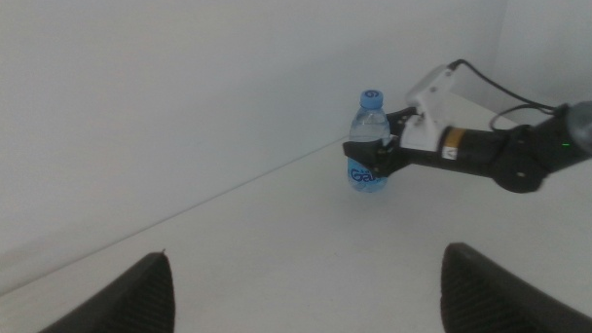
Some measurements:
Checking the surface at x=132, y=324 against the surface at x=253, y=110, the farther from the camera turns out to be the surface at x=253, y=110.
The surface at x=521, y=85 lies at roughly 37.6 in from the camera.
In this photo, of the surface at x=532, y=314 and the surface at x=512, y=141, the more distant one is the surface at x=512, y=141.
